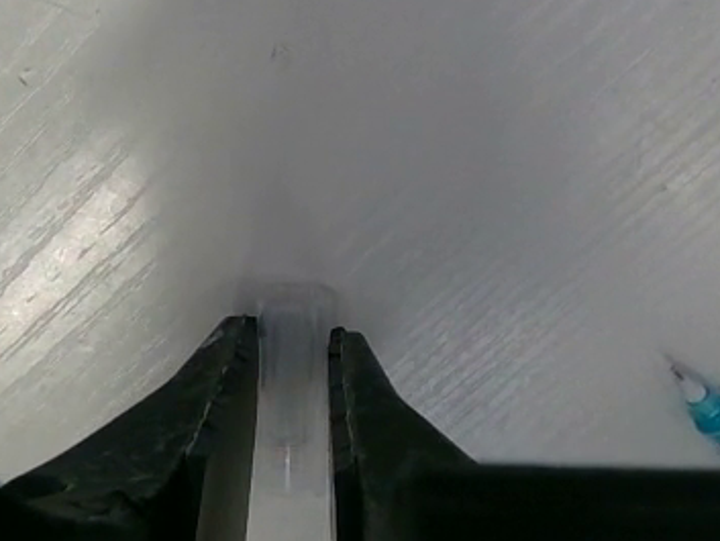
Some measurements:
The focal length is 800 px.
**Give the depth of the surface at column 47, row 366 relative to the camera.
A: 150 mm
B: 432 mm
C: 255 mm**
A: 150 mm

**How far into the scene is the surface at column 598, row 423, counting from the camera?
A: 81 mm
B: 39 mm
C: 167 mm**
C: 167 mm

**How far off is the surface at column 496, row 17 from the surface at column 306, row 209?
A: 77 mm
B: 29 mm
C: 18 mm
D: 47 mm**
D: 47 mm

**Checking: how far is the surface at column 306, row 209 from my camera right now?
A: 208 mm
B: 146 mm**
B: 146 mm

